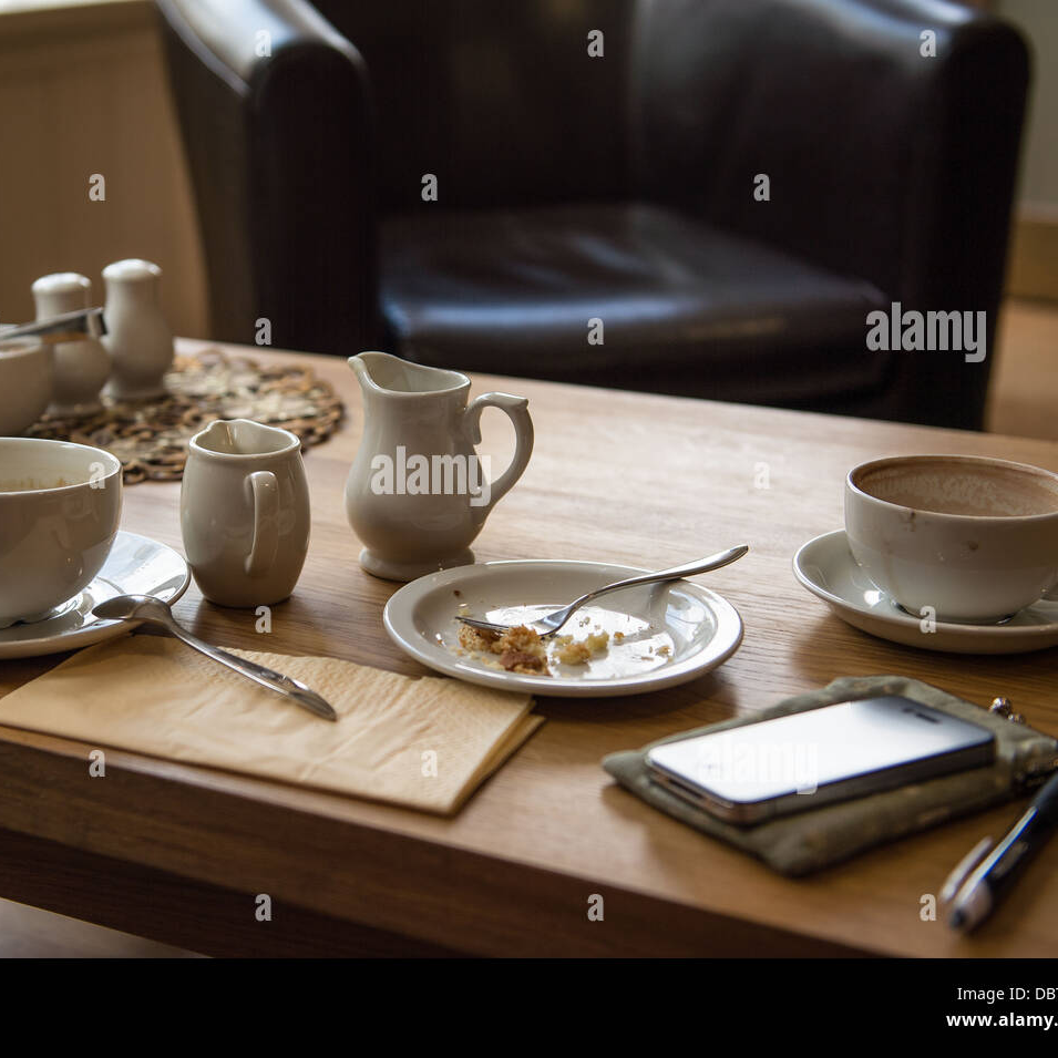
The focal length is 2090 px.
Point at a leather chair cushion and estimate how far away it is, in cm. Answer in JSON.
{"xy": [636, 298], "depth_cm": 151.6}
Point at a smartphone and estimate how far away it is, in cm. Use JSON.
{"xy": [819, 756], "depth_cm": 70.4}
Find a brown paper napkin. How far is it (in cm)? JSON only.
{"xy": [273, 730], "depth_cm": 74.7}
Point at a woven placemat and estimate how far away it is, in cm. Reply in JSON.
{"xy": [175, 414], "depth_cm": 116.4}
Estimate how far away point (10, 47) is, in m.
1.89
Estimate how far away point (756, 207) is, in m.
1.71
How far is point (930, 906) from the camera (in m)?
0.66
